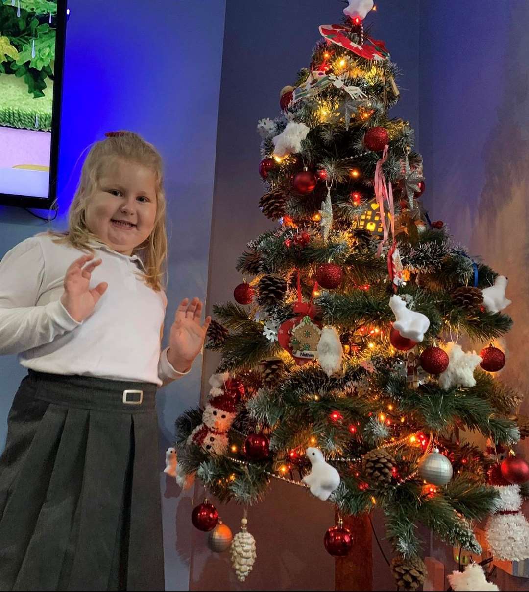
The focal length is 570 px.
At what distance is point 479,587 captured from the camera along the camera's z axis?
2.94ft

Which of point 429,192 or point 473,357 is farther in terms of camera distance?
point 429,192

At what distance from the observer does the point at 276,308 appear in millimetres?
1235

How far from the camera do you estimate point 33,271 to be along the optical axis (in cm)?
121

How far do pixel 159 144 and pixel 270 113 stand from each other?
1.46 ft

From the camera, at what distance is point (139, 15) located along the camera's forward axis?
1.76 metres

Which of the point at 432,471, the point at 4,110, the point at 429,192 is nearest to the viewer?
the point at 432,471

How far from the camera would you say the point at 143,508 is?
116 cm

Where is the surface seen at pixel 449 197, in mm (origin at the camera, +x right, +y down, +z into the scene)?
(591, -314, 1823)

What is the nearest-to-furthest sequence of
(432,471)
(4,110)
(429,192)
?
(432,471) < (4,110) < (429,192)

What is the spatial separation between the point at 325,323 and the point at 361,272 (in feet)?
0.48

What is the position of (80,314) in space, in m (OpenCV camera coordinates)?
(-0.37, 0.04, 1.13)

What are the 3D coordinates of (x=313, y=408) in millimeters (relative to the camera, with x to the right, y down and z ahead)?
(94, 214, 1083)

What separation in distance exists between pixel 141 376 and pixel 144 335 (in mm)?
99

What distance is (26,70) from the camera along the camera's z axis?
5.11 ft

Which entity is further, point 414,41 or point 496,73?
point 414,41

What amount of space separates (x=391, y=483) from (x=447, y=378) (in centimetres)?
23

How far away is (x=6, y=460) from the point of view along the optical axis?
1166mm

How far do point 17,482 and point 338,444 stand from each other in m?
0.62

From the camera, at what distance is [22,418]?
118cm

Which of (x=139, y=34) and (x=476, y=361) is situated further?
(x=139, y=34)

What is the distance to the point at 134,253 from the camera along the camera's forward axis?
1.43m

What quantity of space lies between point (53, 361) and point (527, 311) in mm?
1067
